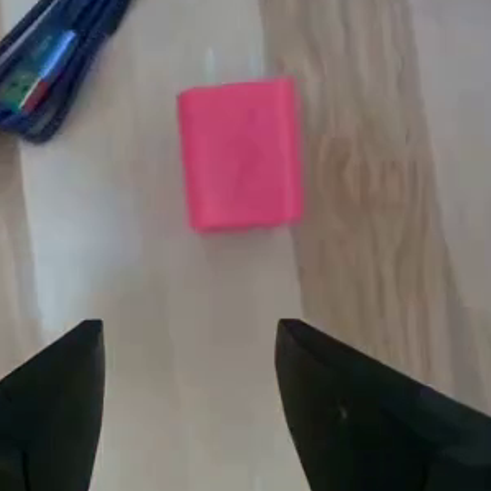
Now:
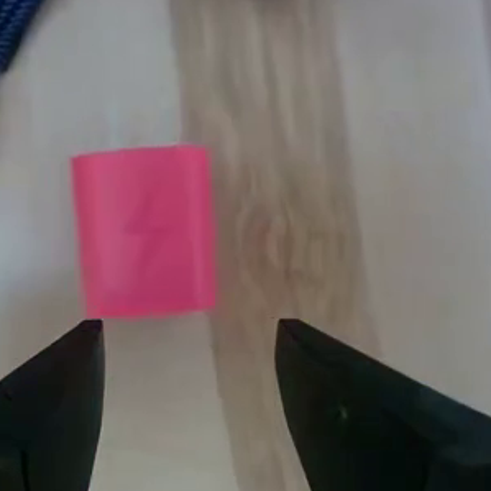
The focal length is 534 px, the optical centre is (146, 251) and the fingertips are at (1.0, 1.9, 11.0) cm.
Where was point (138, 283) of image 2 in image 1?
[235, 202]
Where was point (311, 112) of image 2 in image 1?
[384, 57]
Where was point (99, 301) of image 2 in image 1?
[201, 219]
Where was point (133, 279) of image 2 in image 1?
[231, 199]
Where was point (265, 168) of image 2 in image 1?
[343, 106]
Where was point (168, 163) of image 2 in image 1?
[262, 96]
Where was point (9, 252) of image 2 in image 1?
[118, 187]
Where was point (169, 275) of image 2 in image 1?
[263, 194]
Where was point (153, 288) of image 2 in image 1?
[248, 206]
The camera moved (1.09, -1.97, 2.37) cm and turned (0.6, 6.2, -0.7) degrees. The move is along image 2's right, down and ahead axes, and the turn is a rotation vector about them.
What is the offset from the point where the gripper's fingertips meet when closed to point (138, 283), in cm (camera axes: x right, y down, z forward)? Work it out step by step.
In image 1: (235, 202)
Lens distortion: small
With the camera's turn undone = (235, 202) rotated by (-0.6, -6.2, 0.7) degrees = (177, 209)
Disparity in y = 209 - 283 = -74 px
Pixels from centre = 209 - 251 = -42 px
Depth = (focal length * move down - pixels from centre * move ahead) / disparity = (534 * (-1.97) - (-42) * 2.37) / (-74) = (-1051.98 - (-99.54)) / (-74) = -952.44 / (-74) = 12.9 cm
Right of the camera = (x - centre x) * depth / focal length = (138 - 146) * 12.9 / 534 = -0.2 cm
Down from the camera = (y - centre y) * depth / focal length = (283 - 251) * 12.9 / 534 = 0.8 cm
Offset = (right, down, depth) - fingertips = (-0.2, 0.8, 12.9) - (1.0, 1.9, 11.0) = (-1.2, -1.1, 1.9) cm
If I closed now, would that point be between the fingertips? no
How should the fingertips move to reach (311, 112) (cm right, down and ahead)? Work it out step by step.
In image 1: (384, 57)
Lens distortion: small
With the camera's turn undone = (384, 57) rotated by (-0.6, -6.2, 0.7) degrees = (319, 73)
Disparity in y = 73 - 112 = -39 px
Pixels from centre = 73 - 251 = -178 px
Depth = (focal length * move down - pixels from centre * move ahead) / disparity = (534 * (-1.97) - (-178) * 2.37) / (-39) = (-1051.98 - (-421.86)) / (-39) = -630.12 / (-39) = 16.2 cm
Right of the camera = (x - centre x) * depth / focal length = (311 - 146) * 16.2 / 534 = 5.0 cm
Down from the camera = (y - centre y) * depth / focal length = (112 - 251) * 16.2 / 534 = -4.2 cm
Offset = (right, down, depth) - fingertips = (5.0, -4.2, 16.2) - (1.0, 1.9, 11.0) = (4.0, -6.1, 5.2) cm
If I closed now, would that point be between the fingertips? no
